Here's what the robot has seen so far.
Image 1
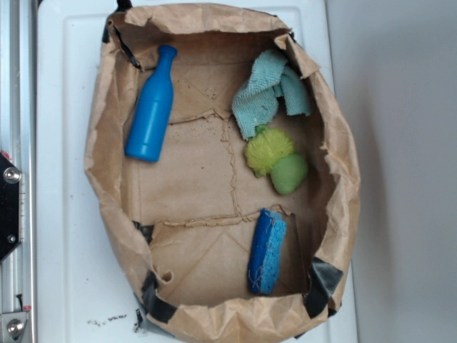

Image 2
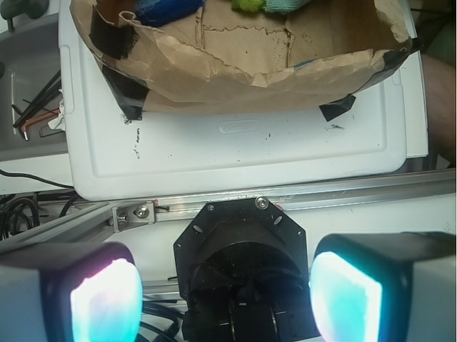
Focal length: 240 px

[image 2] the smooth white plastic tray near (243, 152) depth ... 0.285 m
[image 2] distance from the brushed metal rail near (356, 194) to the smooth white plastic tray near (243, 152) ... 0.151 m
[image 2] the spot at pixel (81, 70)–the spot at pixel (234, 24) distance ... 0.196 m
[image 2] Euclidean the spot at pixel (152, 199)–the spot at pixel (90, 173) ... 0.081 m
